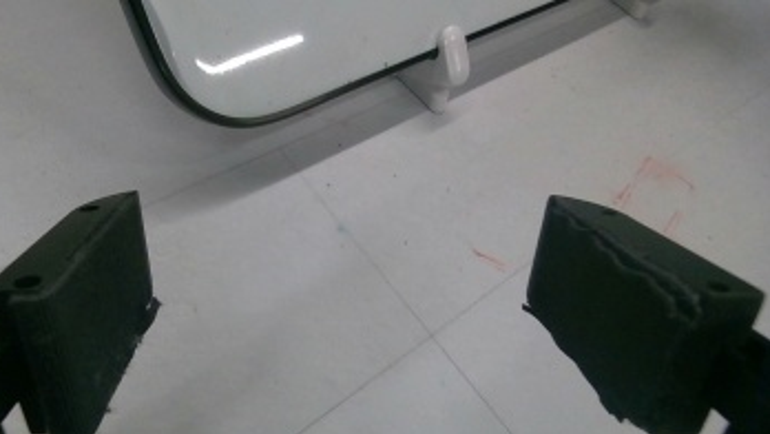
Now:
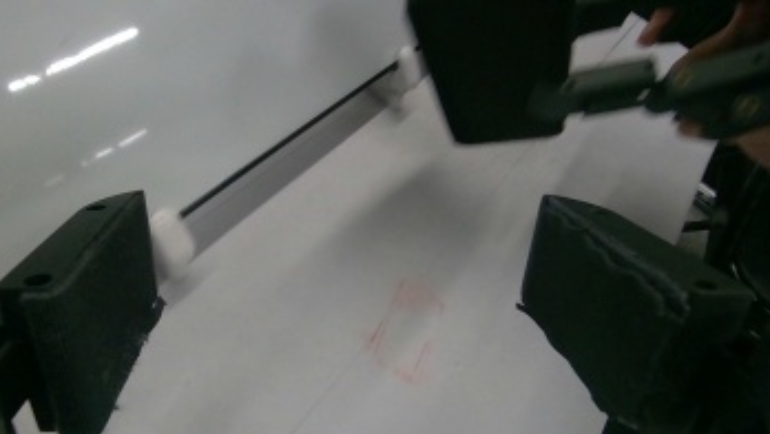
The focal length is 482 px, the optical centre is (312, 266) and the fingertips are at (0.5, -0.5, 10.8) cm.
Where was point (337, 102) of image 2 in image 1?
out of view
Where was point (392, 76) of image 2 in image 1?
out of view
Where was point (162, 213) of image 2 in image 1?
[452, 29]
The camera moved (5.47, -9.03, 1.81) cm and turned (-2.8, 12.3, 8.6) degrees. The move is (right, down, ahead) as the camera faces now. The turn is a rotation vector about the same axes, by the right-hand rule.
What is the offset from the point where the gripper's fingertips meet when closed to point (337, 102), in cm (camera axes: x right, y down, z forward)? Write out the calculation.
Match in image 1: out of view, so can't triangulate
Depth ≈ 23.7 cm
Right of the camera = (x - centre x) * depth / focal length = (337 - 312) * 23.7 / 482 = 1.2 cm
Down from the camera = (y - centre y) * depth / focal length = (102 - 266) * 23.7 / 482 = -8.1 cm
From the fingertips = (right, down, depth) - fingertips = (1.2, -8.1, 23.7) - (0.5, -0.5, 10.8) = (0.7, -7.6, 12.9) cm
Between the fingers? no
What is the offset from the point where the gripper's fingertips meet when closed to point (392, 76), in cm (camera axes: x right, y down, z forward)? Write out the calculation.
Match in image 1: out of view, so can't triangulate
Depth ≈ 27.2 cm
Right of the camera = (x - centre x) * depth / focal length = (392 - 312) * 27.2 / 482 = 4.5 cm
Down from the camera = (y - centre y) * depth / focal length = (76 - 266) * 27.2 / 482 = -10.7 cm
From the fingertips = (right, down, depth) - fingertips = (4.5, -10.7, 27.2) - (0.5, -0.5, 10.8) = (4.0, -10.2, 16.4) cm
Between the fingers? no
